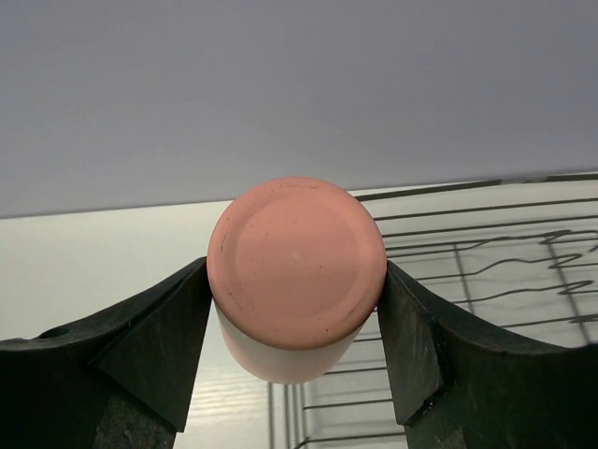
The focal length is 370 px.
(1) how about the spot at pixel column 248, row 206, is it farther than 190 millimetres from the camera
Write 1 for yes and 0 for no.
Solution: 0
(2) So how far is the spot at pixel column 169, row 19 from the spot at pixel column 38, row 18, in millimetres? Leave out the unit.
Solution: 92
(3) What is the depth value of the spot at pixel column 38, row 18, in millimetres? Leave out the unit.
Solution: 262
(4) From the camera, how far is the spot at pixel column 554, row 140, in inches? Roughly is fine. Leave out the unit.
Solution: 17
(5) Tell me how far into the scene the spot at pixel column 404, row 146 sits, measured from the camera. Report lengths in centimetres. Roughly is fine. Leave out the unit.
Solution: 42
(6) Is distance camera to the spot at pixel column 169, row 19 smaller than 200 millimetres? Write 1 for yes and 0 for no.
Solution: 0
